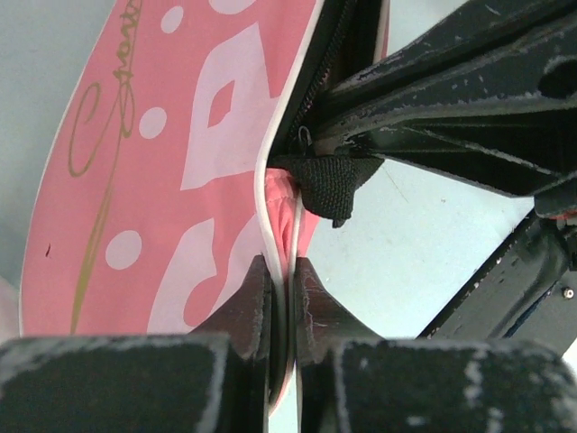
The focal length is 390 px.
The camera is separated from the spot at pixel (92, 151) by 22.5 cm.
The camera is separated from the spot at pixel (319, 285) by 11.1 cm.
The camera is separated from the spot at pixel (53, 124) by 27.6 cm.
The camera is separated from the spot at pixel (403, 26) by 34.7 cm.
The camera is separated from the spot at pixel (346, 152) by 13.2 cm.
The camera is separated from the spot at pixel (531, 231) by 36.9 cm.
